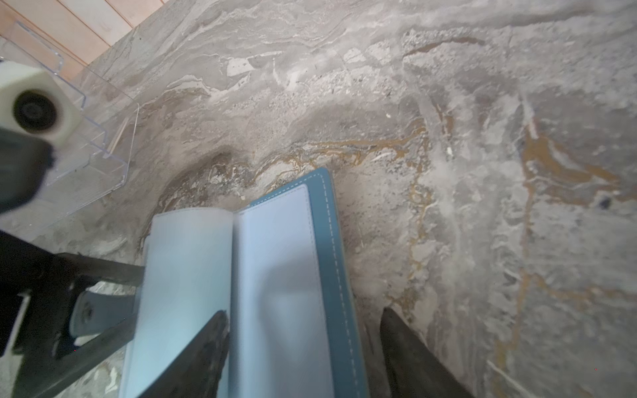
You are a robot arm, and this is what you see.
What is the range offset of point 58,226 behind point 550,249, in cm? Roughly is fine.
17 cm
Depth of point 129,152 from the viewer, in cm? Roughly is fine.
24 cm
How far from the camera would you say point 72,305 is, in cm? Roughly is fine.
12 cm
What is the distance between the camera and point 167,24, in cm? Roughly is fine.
31 cm
